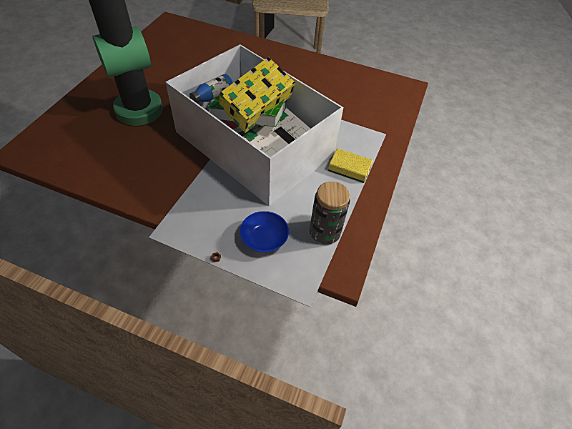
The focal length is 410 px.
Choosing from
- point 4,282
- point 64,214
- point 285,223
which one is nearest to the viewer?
point 4,282

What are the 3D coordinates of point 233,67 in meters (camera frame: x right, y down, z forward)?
(-0.154, -0.430, 1.214)

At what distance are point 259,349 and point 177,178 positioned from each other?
2.813ft

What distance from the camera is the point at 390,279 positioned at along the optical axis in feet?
6.118

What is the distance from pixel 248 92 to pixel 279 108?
9.5 centimetres

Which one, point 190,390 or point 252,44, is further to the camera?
point 252,44

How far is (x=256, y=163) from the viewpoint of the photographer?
97.5cm

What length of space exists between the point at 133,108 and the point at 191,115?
0.776 feet

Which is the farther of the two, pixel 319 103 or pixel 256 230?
pixel 319 103

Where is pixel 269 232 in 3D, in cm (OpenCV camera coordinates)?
(-4.1, 4.4, 100.2)

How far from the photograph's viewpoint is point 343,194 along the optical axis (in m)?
0.897

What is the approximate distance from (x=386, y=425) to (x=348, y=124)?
42.53 inches

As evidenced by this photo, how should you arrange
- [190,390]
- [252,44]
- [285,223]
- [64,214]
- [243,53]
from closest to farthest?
[190,390], [285,223], [243,53], [252,44], [64,214]

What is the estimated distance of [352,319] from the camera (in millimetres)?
1744

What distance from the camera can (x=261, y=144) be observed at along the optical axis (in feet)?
3.534

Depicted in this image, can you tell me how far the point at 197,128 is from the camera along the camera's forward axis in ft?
3.569

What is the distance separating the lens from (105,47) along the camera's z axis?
103.1 cm

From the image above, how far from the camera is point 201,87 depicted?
107.2cm

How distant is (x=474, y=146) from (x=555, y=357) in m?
1.227

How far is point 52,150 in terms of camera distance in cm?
113.6

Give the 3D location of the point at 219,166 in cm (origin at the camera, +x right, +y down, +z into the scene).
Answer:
(-17.9, -13.1, 112.5)

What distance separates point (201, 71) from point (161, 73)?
12.03 inches
